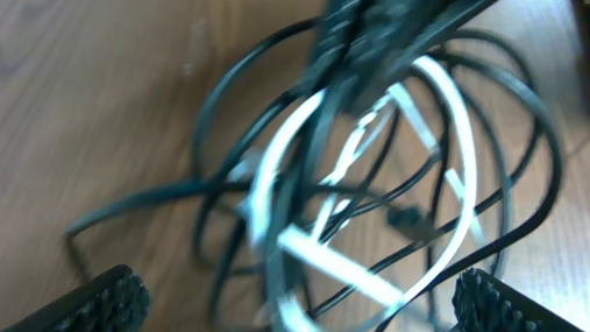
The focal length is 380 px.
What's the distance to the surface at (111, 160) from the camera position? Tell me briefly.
The camera is 14.7 in from the surface at (111, 160).
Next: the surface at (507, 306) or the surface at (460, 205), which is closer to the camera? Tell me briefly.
The surface at (507, 306) is nearer.
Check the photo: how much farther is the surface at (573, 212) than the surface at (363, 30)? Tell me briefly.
8.8 in, approximately.
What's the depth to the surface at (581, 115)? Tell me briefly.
14.1 in, roughly.
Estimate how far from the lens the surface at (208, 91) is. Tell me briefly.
Depth: 15.7 in.
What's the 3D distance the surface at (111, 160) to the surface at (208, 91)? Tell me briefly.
About 4.7 in.
